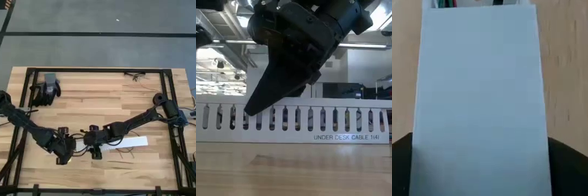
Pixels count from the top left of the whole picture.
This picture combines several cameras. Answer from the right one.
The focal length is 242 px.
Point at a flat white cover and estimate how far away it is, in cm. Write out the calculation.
Location: (478, 106)
Edge pixels: (414, 122), (545, 122)
Size in pixels = 545 - 414 = 131 px
Actual size: about 4.6 cm
Depth = focal length * actual size / size in pixels = 242 * 4.6 / 131 = 8.5 cm
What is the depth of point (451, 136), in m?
0.08
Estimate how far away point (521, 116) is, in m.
0.09
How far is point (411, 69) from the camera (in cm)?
14.7
